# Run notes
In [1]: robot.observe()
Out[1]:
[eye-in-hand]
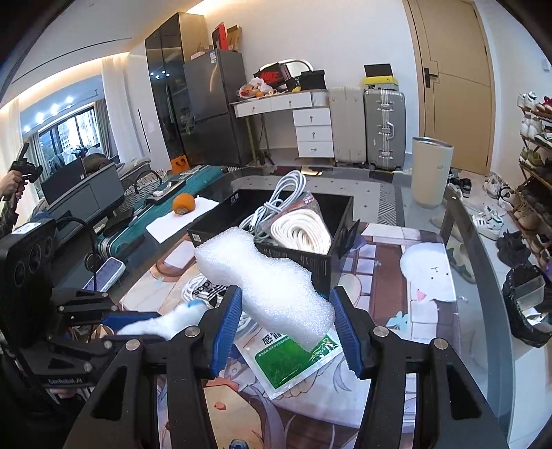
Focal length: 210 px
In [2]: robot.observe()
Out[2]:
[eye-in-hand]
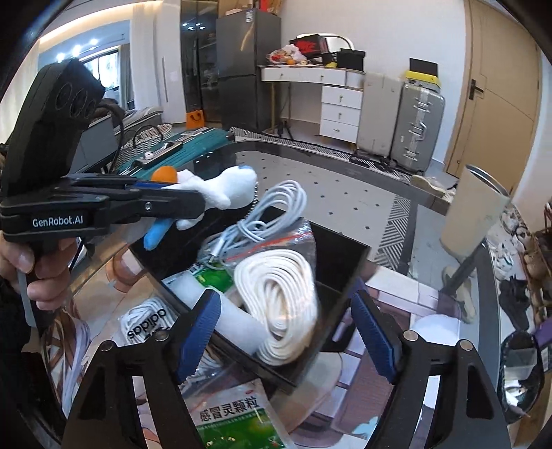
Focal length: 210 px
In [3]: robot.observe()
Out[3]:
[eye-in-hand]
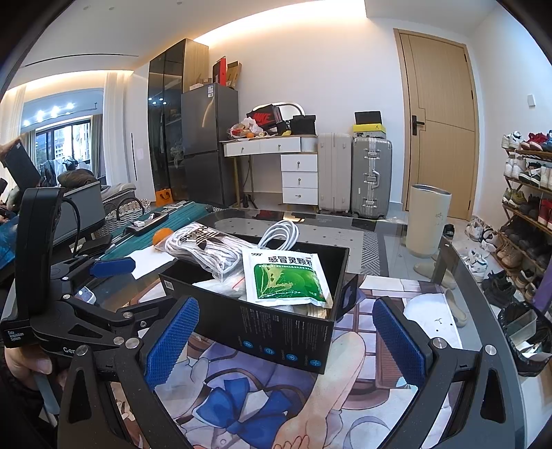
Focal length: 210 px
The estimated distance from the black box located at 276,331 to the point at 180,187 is 280.8 centimetres.
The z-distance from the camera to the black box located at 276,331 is 15.9 centimetres.
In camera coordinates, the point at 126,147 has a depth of 249.0 centimetres.
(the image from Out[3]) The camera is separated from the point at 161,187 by 257.2 centimetres.
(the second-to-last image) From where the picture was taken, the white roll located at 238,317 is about 13.1 centimetres away.
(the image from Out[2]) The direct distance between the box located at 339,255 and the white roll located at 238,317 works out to 9.7 centimetres.
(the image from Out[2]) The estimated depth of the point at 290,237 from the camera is 17.3 centimetres.
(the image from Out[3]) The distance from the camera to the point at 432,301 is 23.4 centimetres.
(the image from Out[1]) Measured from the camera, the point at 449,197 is 37.1 centimetres away.
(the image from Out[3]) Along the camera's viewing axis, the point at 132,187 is 153.9 centimetres out.
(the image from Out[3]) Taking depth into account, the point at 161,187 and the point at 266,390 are 311.4 centimetres apart.
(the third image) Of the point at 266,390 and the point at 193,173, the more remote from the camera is the point at 193,173.
